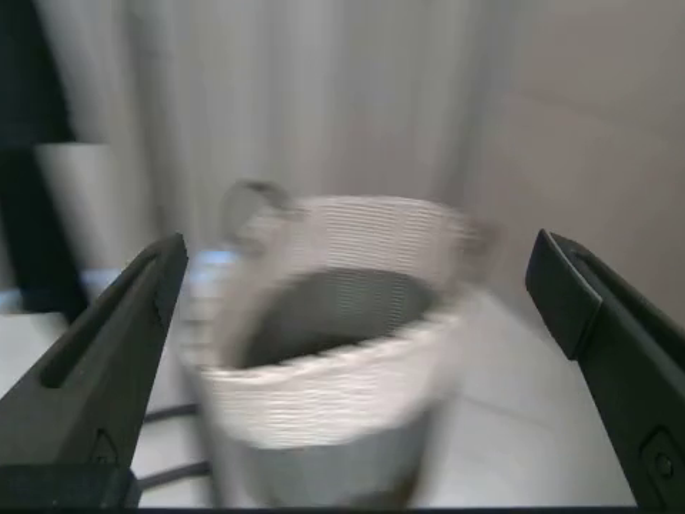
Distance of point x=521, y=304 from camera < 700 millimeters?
no
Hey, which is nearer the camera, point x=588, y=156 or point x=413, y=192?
point x=588, y=156
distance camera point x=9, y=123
~416 millimeters
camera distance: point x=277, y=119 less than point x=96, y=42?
no
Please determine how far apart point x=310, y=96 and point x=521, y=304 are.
~780 millimeters
